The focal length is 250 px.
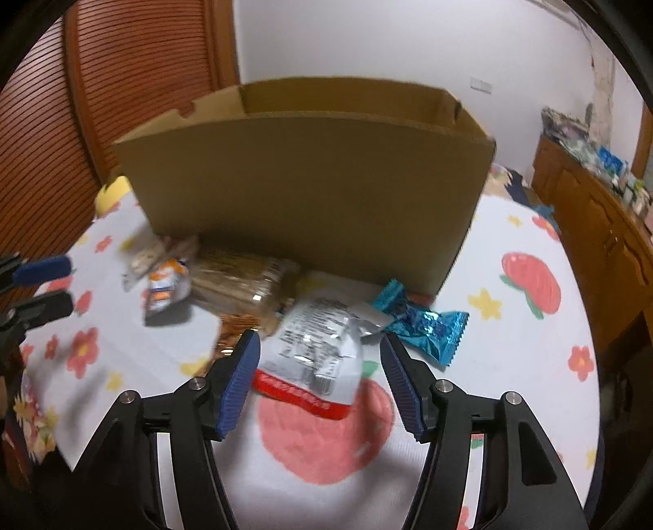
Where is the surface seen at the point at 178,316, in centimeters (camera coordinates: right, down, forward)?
(-11.0, 3.6, 17.1)

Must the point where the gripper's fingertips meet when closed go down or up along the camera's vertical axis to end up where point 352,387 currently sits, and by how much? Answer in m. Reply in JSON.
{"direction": "down", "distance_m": 0.025}

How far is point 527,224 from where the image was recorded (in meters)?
0.227

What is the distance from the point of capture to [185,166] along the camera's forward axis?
143mm

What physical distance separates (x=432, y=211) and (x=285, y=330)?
0.102 m

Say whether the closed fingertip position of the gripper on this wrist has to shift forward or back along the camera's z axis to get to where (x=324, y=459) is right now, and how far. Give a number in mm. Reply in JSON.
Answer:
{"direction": "back", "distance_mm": 23}

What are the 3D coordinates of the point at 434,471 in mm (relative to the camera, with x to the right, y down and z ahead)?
(28, 50, 43)

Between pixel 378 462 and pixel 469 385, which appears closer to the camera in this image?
pixel 378 462

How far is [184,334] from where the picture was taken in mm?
161

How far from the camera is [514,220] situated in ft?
0.757

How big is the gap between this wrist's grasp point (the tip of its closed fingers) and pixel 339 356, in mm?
14

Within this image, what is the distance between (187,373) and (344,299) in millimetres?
121

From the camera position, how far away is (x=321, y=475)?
0.100 meters

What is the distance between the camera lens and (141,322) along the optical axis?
16.7 cm

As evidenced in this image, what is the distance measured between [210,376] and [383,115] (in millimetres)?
330

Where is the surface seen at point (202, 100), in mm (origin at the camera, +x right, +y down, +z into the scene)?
(-148, -215, 238)

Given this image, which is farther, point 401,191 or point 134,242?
point 134,242

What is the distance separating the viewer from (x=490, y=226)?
0.737 ft

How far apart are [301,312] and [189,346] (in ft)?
0.280

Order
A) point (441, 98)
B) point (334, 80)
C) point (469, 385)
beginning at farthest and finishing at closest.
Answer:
1. point (334, 80)
2. point (441, 98)
3. point (469, 385)

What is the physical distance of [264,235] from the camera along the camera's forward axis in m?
0.173

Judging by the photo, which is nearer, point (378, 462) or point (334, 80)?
point (378, 462)

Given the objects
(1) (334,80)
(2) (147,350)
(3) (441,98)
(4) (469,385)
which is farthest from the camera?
(1) (334,80)

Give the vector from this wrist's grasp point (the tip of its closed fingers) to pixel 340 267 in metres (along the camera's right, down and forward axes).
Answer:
(0.013, -0.039, 0.044)

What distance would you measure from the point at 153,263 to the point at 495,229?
35.0cm

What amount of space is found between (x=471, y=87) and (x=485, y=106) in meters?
0.176

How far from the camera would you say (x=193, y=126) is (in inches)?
4.55
